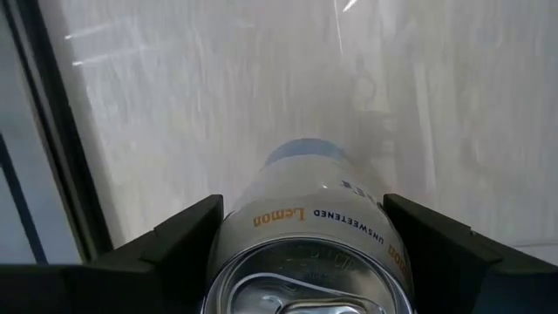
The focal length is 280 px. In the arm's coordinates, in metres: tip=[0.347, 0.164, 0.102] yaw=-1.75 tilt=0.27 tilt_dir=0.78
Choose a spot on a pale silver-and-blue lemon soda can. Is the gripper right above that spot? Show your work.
Pale silver-and-blue lemon soda can: at (314, 235)
Going straight down, the gripper lands at: (307, 208)
Offset right in the image ≈ 0.007 m
Offset up in the image ≈ 0.007 m (measured in the arm's xy plane; from this camera angle, the point appears below the landing spot)
Image right, in the arm's axes = (cos(yaw), sin(yaw)) = (cos(-1.75), sin(-1.75)) = (-0.178, -0.984)
Image up, in the arm's axes = (-sin(yaw), cos(yaw)) = (0.984, -0.178)
Move = offset right × image right + offset up × image up = 0.007 × (-0.178, -0.984) + 0.007 × (0.984, -0.178) = (0.006, -0.008) m
New position = tip + move = (0.347, 0.164) + (0.006, -0.008) = (0.353, 0.156) m
Distance to move = √(0.006² + (-0.008)²) = 0.010 m
Lined up (within 0.02 m)? 0.010 < 0.02, so yes
